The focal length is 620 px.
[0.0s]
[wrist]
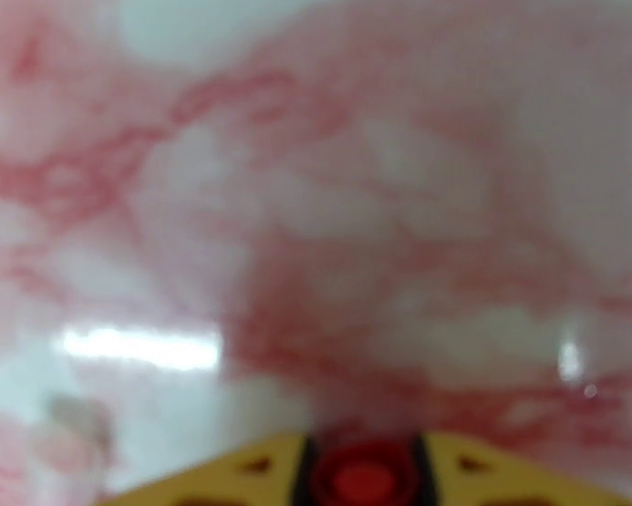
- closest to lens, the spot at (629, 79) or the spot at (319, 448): The spot at (629, 79)
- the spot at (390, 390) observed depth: 3.7 inches
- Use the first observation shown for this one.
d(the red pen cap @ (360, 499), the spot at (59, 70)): 3.1 inches
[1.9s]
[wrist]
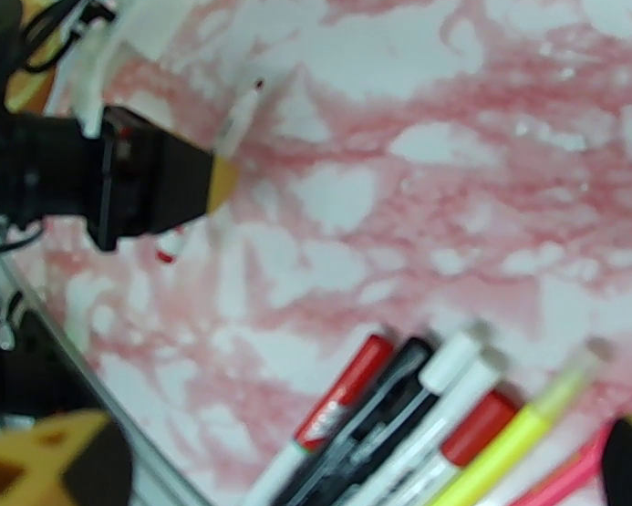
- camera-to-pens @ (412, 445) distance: 11.0 inches
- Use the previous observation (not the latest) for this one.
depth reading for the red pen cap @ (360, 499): 3.3 inches
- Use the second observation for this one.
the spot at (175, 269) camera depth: 17.1 inches
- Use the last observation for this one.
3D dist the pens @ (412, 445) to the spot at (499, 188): 5.2 inches
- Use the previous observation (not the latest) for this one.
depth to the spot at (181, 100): 3.3 inches
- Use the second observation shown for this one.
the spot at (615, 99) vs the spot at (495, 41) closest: The spot at (615, 99)
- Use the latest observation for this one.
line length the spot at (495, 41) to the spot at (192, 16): 11.7 inches
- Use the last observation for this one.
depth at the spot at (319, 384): 13.2 inches
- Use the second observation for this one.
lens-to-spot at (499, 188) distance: 11.4 inches
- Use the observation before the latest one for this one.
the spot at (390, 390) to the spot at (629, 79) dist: 2.3 inches
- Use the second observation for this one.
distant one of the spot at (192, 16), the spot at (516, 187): The spot at (192, 16)
